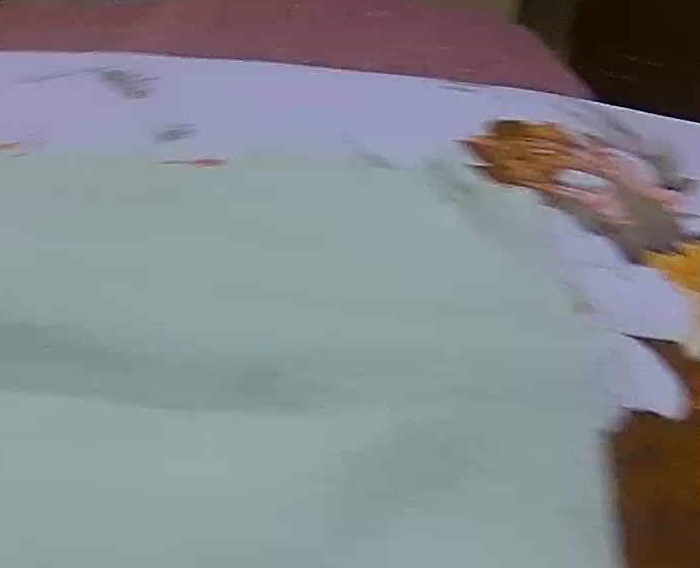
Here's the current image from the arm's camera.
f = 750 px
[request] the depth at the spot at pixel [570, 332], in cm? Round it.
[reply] 26 cm
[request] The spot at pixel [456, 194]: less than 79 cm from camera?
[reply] yes
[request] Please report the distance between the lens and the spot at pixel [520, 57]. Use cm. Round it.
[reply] 166 cm
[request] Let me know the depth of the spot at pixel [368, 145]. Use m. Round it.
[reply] 0.40 m
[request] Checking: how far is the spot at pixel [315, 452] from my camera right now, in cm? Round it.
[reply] 20 cm
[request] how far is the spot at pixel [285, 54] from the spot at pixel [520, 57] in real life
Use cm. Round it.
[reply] 57 cm
